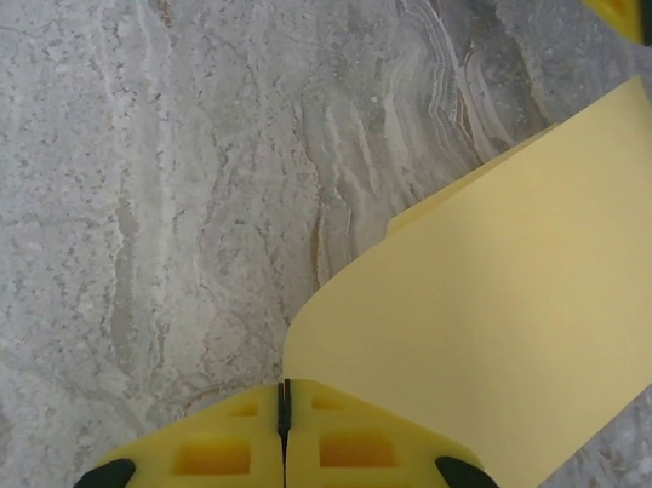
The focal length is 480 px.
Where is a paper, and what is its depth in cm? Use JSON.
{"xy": [502, 321], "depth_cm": 13.8}
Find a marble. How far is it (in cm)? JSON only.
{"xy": [154, 136], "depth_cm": 13.9}
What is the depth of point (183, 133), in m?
0.142
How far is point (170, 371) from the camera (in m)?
0.126
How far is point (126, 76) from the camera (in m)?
0.139
